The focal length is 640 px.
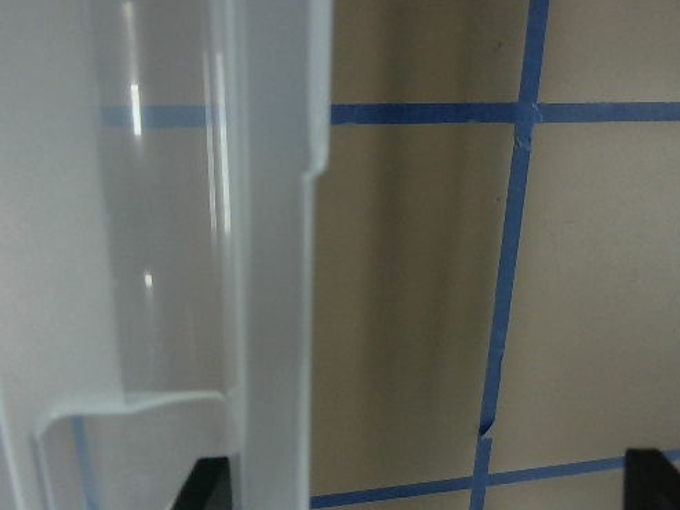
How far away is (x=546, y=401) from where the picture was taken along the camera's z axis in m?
0.396

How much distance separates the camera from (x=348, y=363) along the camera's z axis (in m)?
0.362

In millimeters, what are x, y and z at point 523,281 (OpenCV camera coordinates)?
(103, 15, 357)

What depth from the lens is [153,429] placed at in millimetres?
360

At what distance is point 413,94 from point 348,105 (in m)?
0.032

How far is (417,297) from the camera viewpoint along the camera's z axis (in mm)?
350

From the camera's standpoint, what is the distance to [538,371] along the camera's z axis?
38.5 cm

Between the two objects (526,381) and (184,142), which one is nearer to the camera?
(184,142)

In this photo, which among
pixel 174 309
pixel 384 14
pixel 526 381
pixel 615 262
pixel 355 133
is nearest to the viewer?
pixel 384 14

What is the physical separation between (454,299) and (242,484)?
0.545 feet

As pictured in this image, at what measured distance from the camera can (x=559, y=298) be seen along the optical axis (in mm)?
365

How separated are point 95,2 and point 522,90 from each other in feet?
0.645

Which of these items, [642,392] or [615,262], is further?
[642,392]

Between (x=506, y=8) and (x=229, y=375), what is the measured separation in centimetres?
23.5

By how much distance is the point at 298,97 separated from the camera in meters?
0.296

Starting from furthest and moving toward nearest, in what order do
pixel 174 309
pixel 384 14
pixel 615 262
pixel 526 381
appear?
pixel 526 381, pixel 615 262, pixel 174 309, pixel 384 14

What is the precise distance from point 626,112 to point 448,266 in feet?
0.402

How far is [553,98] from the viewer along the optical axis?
314 mm

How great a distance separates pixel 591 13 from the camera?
299 millimetres

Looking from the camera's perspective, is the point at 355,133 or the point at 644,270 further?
the point at 644,270

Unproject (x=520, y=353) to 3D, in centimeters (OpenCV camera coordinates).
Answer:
(10.7, 5.9, 37.8)

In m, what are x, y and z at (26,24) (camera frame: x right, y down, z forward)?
(-0.129, -0.095, 0.268)

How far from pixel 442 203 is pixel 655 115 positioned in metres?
0.122
